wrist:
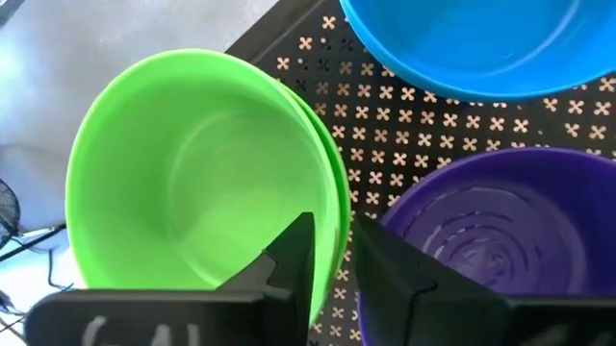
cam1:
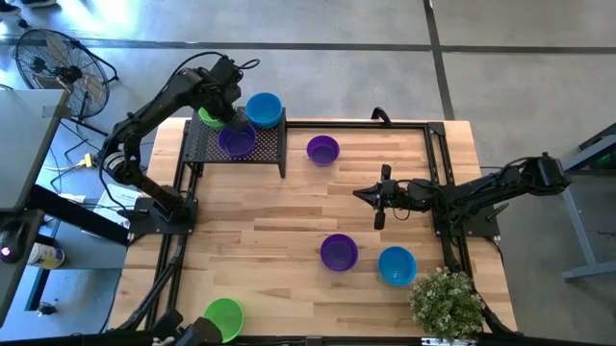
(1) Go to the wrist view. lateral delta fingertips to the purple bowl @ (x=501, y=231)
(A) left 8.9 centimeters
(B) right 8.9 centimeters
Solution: B
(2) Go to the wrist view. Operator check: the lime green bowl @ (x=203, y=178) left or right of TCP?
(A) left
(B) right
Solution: A
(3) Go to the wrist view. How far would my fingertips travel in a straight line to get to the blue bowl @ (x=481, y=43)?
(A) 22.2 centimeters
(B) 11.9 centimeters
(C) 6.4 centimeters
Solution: B
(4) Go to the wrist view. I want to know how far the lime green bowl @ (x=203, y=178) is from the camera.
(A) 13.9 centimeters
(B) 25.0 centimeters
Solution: A
